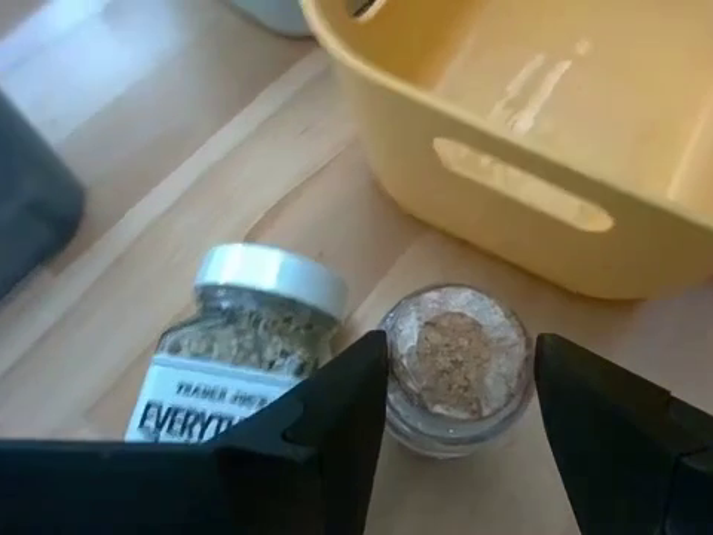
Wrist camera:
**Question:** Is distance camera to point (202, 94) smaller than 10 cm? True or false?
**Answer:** false

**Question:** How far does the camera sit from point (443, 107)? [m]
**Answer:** 0.101 m

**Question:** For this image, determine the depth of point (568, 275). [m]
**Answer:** 0.149 m

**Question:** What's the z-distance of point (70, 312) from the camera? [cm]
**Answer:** 17.9 cm

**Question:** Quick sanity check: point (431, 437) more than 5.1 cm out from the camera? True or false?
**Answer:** true

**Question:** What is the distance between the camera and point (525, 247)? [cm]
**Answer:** 14.7 cm

